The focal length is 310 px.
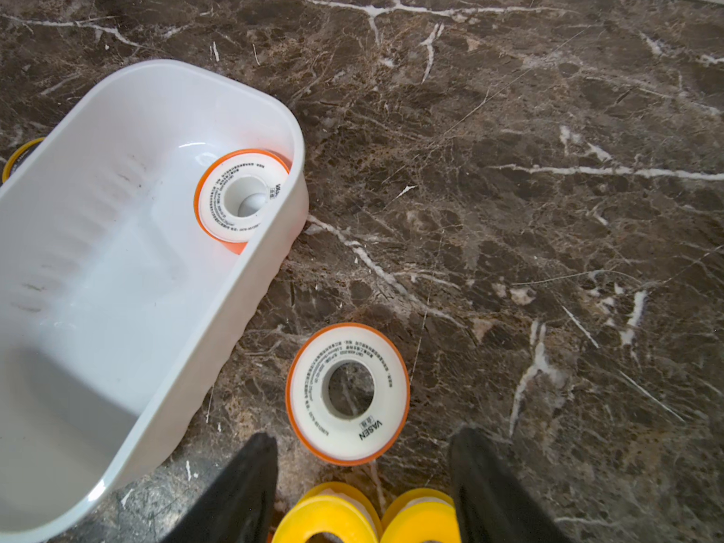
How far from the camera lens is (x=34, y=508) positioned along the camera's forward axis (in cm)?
15.2

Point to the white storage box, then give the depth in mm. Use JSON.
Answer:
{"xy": [78, 262], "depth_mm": 233}

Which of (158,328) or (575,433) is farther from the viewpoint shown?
(158,328)

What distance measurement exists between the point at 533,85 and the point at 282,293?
26.7 centimetres

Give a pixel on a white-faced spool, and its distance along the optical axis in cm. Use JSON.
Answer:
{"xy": [349, 394], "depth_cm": 20.2}

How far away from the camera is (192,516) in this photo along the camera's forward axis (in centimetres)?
6.4

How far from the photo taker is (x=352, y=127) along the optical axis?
26.7 centimetres

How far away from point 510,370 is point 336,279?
0.423 ft

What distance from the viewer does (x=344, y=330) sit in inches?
7.53

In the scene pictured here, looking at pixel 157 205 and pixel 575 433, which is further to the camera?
pixel 157 205

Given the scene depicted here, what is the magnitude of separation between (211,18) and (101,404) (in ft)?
1.141

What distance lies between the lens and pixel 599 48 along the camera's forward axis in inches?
10.83

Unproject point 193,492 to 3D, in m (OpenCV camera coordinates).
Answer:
(-0.103, 0.126, 0.191)

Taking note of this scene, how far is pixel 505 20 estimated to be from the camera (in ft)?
0.962

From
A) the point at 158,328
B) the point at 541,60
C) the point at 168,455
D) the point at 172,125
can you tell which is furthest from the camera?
the point at 541,60

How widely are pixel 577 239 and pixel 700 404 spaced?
113 mm

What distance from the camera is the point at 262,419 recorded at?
0.201 metres

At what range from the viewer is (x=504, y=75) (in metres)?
0.273

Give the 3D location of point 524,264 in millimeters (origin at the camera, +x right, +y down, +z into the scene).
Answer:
(115, -5, 220)
